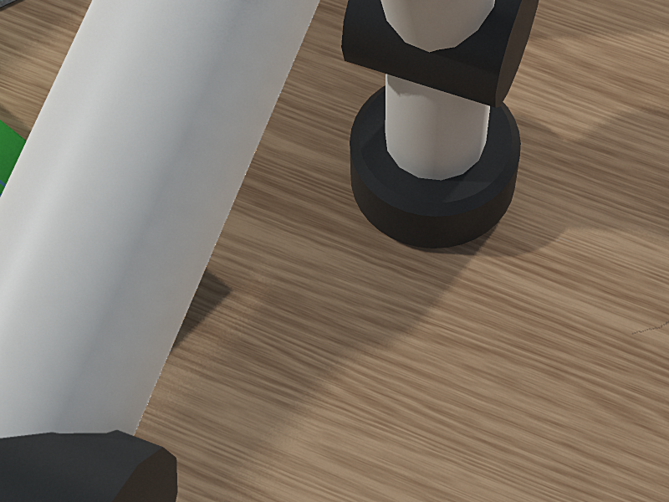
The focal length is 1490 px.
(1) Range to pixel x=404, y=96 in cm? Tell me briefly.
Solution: 56.5 centimetres or so.
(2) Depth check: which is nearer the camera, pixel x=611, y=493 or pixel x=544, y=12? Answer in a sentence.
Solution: Pixel x=611, y=493 is in front.
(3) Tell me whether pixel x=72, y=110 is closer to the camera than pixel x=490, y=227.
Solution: Yes
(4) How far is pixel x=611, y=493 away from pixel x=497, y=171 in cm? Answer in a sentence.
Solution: That's roughly 13.6 centimetres.
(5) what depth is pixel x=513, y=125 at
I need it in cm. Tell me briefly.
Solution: 62.1 centimetres.
